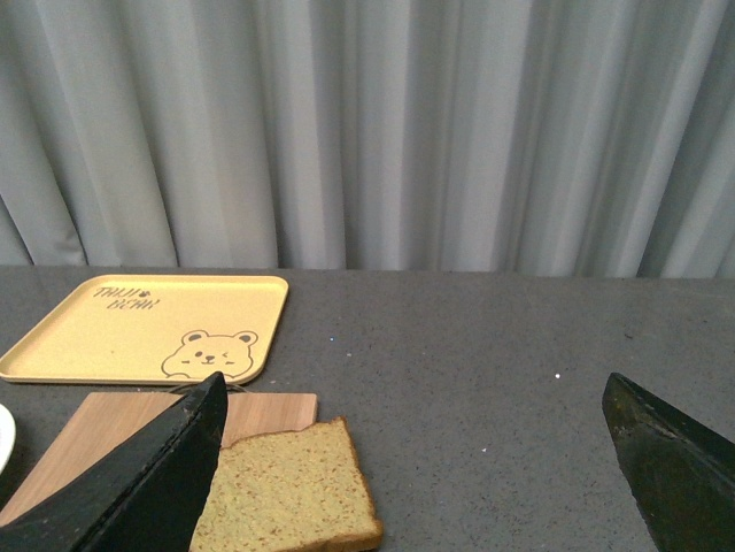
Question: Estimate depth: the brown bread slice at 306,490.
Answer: 36.7 centimetres.

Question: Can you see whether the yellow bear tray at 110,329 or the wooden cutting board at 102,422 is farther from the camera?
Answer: The yellow bear tray.

